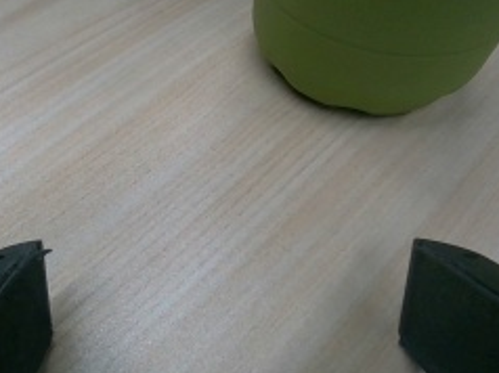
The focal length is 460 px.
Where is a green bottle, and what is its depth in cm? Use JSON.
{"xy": [384, 45], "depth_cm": 11.1}
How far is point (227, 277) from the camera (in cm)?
11.0
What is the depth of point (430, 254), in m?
0.080
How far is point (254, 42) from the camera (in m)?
0.152
